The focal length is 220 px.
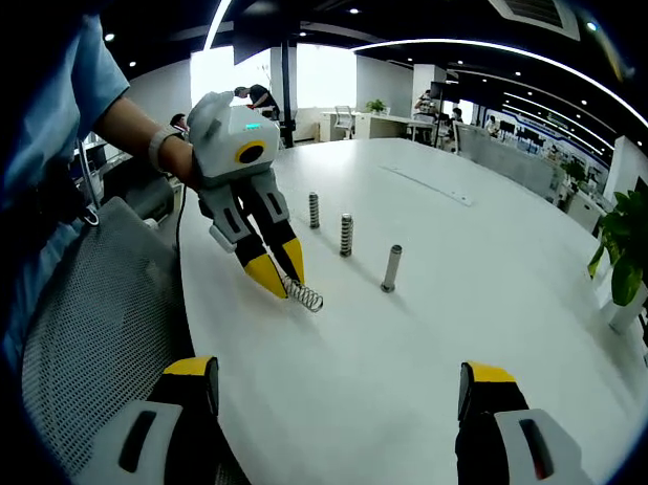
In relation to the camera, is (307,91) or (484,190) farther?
(307,91)

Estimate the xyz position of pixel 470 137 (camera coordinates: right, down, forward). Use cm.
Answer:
(80.3, -60.2, 94.4)

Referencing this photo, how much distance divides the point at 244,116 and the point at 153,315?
0.248 meters

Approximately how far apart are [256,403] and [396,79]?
6.094 m

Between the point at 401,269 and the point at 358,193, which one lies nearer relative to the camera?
the point at 401,269

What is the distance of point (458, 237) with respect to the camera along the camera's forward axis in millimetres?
339

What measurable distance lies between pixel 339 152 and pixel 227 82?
418.8 cm

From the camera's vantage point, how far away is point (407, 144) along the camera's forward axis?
3.342ft

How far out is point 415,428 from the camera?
0.399 ft

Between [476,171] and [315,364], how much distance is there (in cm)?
92.4

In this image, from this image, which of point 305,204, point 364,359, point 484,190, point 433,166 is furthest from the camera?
point 433,166

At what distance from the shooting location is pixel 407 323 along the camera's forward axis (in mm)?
212

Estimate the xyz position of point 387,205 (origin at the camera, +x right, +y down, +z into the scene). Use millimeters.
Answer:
(125, -74, 425)

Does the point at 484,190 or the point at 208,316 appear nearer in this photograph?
the point at 208,316

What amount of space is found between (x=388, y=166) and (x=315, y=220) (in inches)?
16.75

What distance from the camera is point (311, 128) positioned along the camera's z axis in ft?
14.827

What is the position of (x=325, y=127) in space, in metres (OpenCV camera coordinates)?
(0.016, -2.465, 4.299)

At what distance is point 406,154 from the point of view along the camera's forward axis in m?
0.809

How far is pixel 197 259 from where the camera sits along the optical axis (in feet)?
0.998

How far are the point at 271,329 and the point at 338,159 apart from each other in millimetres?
621

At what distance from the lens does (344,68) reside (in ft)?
12.627

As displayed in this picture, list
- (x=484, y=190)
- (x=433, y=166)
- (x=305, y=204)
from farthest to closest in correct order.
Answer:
(x=433, y=166), (x=484, y=190), (x=305, y=204)

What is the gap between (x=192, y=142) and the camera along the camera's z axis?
0.154 metres
